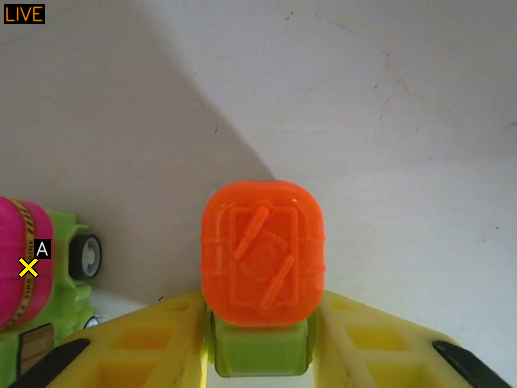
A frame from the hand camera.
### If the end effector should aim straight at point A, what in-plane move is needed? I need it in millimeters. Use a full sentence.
Relative to where the gripper currently aims, point A lies 51 mm left and 27 mm up.

